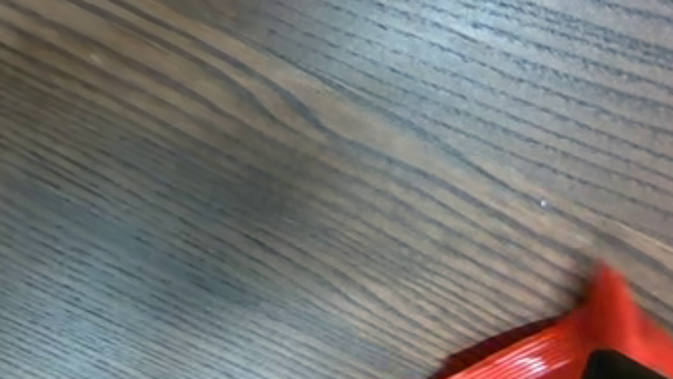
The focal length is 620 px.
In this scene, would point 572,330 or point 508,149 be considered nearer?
point 508,149

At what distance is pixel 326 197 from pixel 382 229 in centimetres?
2.1

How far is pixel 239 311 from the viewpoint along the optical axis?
20.9 centimetres

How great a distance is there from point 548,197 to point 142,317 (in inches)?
5.48

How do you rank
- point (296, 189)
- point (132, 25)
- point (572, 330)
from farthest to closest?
point (572, 330) > point (296, 189) > point (132, 25)

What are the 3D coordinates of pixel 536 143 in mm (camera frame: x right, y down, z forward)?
(61, -15, 205)

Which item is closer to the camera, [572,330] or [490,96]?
[490,96]

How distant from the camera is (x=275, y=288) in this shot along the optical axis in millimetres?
208

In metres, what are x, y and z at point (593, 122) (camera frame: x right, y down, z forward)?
(0.078, -0.021, 0.205)

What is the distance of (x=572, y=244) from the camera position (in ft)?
0.71

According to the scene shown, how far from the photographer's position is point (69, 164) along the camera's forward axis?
0.19 meters

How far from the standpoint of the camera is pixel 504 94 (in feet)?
0.65

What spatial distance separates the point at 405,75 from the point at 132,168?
0.09m

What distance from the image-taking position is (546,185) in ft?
0.69

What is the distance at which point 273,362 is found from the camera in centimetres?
21.7

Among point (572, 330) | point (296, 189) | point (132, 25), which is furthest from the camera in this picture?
point (572, 330)

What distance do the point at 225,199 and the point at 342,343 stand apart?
0.213ft

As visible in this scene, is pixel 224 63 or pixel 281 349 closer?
pixel 224 63

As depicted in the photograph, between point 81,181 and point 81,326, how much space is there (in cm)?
5.2

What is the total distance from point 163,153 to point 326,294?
72 millimetres

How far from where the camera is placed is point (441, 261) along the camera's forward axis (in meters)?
0.21

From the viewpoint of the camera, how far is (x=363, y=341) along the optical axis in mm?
218

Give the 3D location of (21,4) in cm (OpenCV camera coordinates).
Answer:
(-9.5, -5.6, 17.2)
